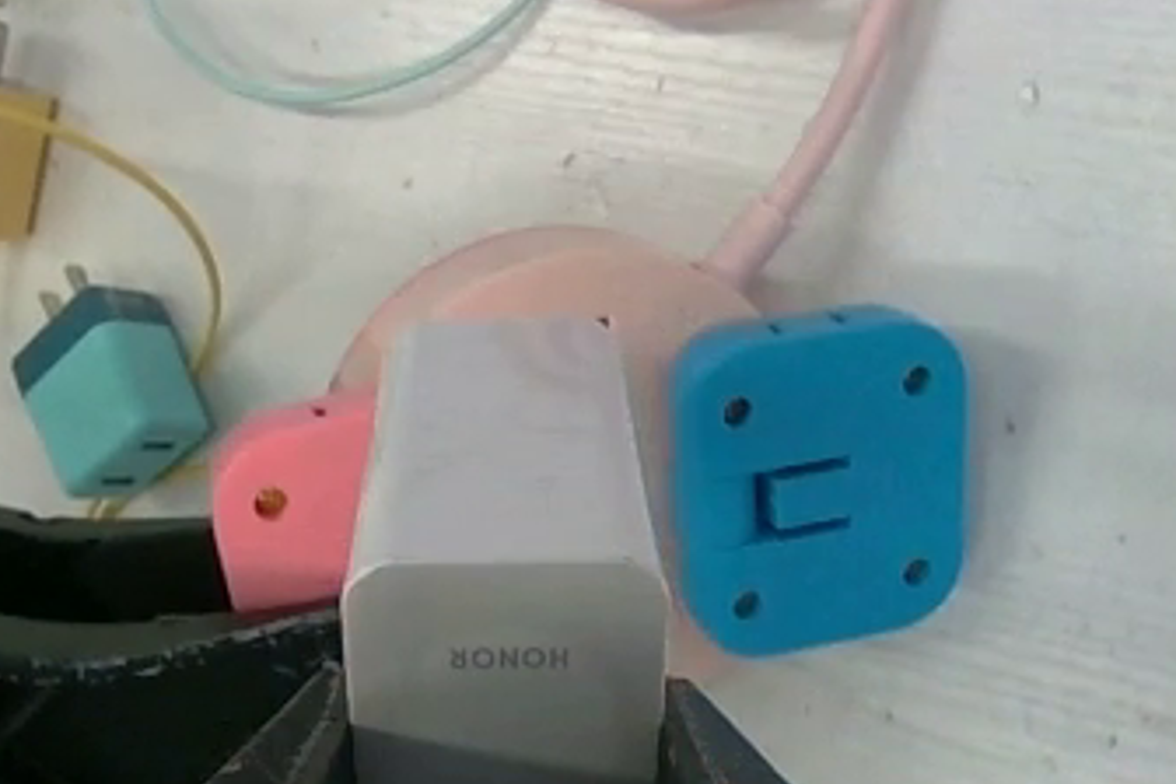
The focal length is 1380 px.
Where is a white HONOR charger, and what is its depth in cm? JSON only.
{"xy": [495, 628], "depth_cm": 12.2}
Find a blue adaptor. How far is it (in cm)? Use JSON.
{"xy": [820, 484], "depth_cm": 26.3}
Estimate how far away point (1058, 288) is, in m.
0.274
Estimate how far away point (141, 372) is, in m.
0.361
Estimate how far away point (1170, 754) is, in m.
0.279
